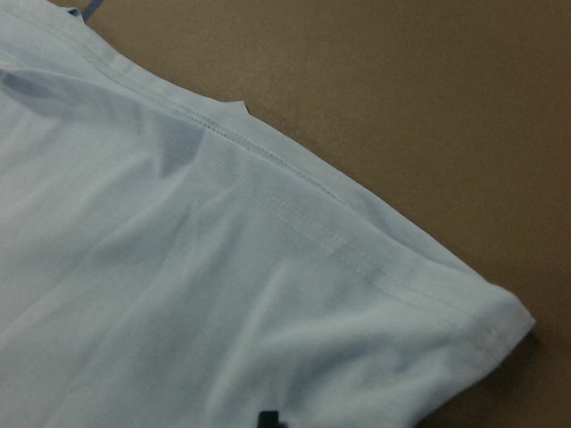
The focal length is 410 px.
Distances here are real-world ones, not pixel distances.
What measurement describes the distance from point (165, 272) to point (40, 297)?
0.075m

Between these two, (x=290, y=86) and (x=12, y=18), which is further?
(x=12, y=18)

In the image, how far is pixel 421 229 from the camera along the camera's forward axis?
0.171 m

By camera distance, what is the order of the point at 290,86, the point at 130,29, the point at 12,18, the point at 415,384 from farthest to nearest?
the point at 12,18
the point at 130,29
the point at 290,86
the point at 415,384

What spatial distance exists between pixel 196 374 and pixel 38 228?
0.129 meters

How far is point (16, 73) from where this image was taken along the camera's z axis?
279mm

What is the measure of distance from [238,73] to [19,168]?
14.8cm

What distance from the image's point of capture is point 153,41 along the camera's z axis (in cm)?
25.4

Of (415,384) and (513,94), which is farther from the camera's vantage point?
(513,94)

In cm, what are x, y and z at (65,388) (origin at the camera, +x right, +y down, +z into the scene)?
(-10.6, 8.4, 19.6)

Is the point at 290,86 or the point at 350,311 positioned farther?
the point at 290,86

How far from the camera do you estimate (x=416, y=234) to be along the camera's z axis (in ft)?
0.560

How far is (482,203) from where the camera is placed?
0.548 feet

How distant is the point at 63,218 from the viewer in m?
0.228

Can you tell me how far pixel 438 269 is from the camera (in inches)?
6.42

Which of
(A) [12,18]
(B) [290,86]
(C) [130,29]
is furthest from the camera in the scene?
(A) [12,18]

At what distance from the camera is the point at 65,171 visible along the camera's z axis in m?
0.239

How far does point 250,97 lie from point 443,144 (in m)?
0.101

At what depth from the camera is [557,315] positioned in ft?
0.485

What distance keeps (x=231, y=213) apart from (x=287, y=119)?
55 mm

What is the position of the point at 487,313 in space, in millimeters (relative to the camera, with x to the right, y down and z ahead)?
(73, 37, 150)

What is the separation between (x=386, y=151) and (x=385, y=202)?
0.98 inches

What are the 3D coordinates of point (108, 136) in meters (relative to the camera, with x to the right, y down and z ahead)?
(-0.102, -0.044, 0.237)
